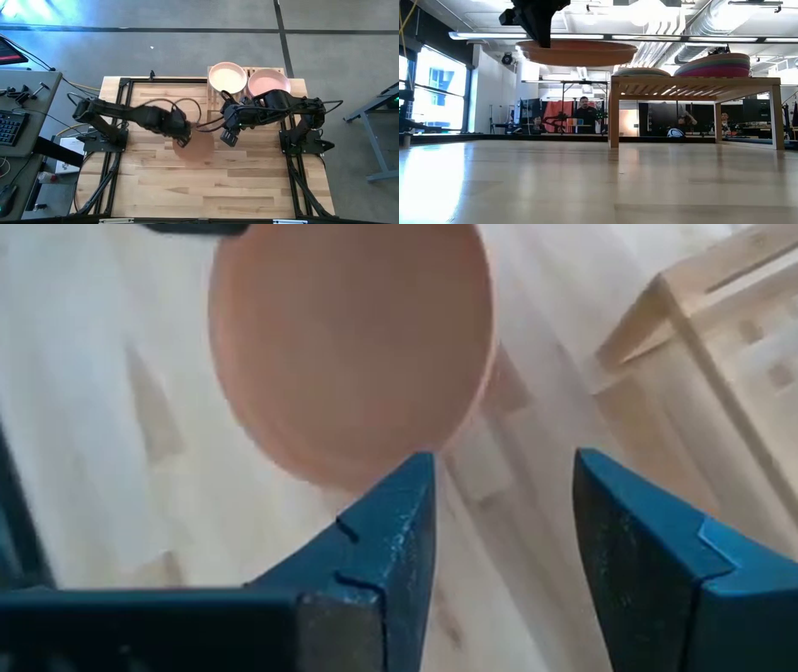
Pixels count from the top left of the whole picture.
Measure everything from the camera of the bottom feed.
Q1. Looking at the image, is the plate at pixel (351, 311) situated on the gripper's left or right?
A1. Confirmed: left.

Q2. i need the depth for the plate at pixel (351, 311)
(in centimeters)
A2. Somewhere near 29.9 cm.

